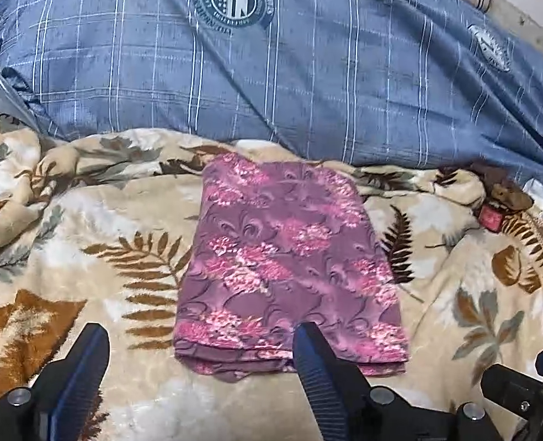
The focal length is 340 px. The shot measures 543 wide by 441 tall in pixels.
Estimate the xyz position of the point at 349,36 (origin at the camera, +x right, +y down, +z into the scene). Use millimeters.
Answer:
(161, -345, 567)

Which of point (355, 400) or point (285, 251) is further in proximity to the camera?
point (285, 251)

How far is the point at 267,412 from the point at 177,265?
176 mm

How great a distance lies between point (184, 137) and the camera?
56.3 cm

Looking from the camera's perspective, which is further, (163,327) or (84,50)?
(84,50)

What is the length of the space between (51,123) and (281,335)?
1.827 ft

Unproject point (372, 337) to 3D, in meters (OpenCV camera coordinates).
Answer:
(0.098, 0.105, 0.295)

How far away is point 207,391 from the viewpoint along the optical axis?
252 millimetres

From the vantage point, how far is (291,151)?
61.5 centimetres

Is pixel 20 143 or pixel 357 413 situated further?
pixel 20 143

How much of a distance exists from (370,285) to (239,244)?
13.8 cm

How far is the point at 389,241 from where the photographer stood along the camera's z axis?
461mm

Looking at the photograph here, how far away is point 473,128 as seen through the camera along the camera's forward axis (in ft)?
2.07

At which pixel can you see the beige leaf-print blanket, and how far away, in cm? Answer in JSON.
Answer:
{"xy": [8, 276], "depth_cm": 27.8}

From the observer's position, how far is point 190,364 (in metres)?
0.25

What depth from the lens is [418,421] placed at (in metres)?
0.07

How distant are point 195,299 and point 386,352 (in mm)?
181

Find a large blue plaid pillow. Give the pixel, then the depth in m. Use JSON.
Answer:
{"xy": [272, 43], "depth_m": 0.555}

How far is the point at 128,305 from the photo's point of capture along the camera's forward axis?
29.4 centimetres
